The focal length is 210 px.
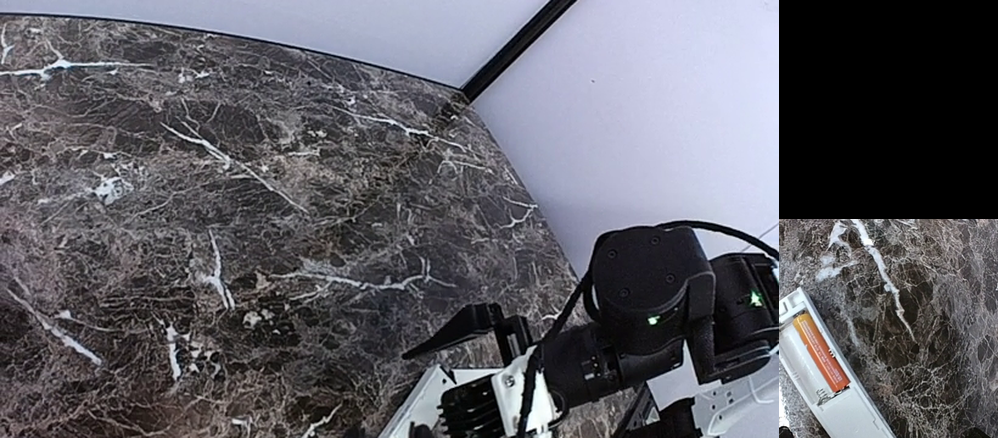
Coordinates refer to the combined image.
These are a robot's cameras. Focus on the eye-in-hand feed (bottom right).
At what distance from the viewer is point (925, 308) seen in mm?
133

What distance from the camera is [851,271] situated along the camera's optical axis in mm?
127

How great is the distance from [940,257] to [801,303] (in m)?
0.096

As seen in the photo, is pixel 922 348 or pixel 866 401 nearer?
pixel 866 401

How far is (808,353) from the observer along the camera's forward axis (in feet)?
0.335

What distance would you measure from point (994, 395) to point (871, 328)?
0.104 meters

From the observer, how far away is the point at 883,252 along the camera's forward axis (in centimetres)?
13.0

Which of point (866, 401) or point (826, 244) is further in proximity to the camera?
point (826, 244)

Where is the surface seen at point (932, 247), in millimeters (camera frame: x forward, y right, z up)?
(136, 30, 56)

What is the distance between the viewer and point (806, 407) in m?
0.119

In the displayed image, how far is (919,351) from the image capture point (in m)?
0.131

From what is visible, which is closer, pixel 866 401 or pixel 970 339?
pixel 866 401

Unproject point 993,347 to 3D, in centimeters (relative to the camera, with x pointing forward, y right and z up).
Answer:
(14.0, 7.7, -1.3)

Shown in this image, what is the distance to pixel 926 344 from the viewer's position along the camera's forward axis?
132mm

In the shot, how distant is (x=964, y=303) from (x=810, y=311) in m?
0.099

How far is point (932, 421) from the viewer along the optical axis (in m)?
0.130

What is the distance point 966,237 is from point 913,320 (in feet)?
0.253

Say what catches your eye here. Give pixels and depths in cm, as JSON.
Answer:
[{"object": "remote control", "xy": [863, 430], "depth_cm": 10.1}, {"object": "seated battery", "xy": [819, 351], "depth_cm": 10.1}]
